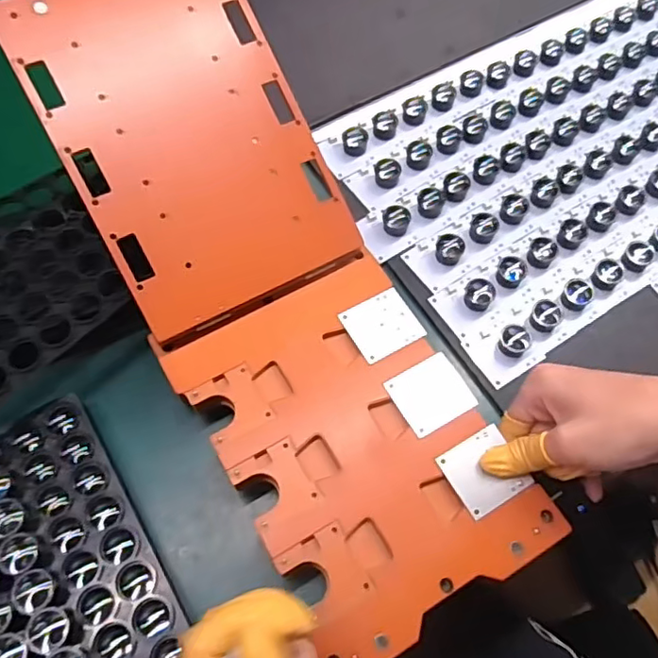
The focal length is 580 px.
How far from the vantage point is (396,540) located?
0.347 meters

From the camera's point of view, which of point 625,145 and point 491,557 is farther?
point 625,145

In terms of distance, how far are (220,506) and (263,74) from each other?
0.299m

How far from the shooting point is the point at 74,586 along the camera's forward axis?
347 millimetres

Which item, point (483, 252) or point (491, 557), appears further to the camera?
point (483, 252)

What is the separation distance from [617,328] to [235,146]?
12.31 inches

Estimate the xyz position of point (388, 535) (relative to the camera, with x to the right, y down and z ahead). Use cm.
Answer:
(3.6, 12.4, 34.8)

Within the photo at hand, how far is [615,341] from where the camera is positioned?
43.4 centimetres

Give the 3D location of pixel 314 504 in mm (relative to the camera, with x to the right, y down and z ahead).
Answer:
(-8, 107, 355)

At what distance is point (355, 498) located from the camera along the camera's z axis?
357 millimetres

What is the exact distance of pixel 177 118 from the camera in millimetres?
398

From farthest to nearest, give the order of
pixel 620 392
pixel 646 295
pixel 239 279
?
pixel 646 295, pixel 239 279, pixel 620 392

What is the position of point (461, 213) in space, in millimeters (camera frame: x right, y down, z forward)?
(111, -96, 488)

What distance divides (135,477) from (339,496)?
0.143 m

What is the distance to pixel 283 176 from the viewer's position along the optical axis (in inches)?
16.15

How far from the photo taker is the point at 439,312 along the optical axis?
1.472 ft

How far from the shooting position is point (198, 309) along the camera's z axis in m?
0.394

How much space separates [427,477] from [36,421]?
0.848 ft

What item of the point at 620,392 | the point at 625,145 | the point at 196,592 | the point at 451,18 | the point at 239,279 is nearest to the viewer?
the point at 620,392

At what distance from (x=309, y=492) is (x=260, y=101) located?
26.7cm

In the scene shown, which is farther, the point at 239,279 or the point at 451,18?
the point at 451,18

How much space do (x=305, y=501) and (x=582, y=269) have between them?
28.7 centimetres

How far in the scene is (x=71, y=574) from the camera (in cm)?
35.1
